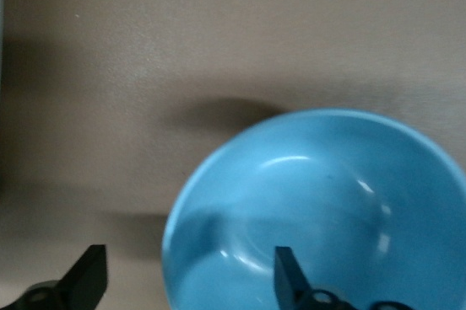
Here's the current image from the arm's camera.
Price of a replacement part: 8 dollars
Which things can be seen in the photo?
A blue bowl, a greyish-brown surface and two black gripper fingers are in view.
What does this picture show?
A shiny blue bowl sits on a plain greyish-brown surface, with the two black fingers of a gripper at the bottom edge.
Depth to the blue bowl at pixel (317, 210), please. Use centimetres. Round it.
17
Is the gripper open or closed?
Open
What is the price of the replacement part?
The replacement part costs 8 dollars.
